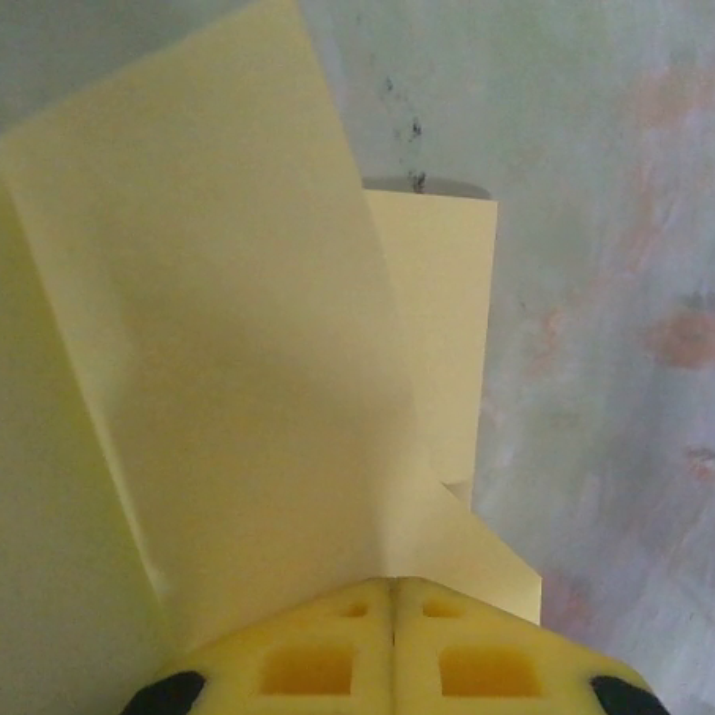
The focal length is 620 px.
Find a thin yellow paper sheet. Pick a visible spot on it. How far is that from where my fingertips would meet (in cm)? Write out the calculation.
Where the fingertips would meet: at (393, 572), depth ≈ 9.5 cm
Thin yellow paper sheet: at (188, 196), depth ≈ 5.6 cm
Forward = object depth - fingertip depth = 5.6 - 9.5 = -3.9 cm
Right of the fingertips ≈ -1.9 cm
Down from the fingertips ≈ -4.6 cm
Distance = √(forward² + right² + down²) = √((-3.9)² + (-1.9)² + (-4.6)²) = 6.3 cm
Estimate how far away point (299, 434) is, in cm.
7.2
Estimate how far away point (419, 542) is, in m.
0.09
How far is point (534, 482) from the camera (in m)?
0.13
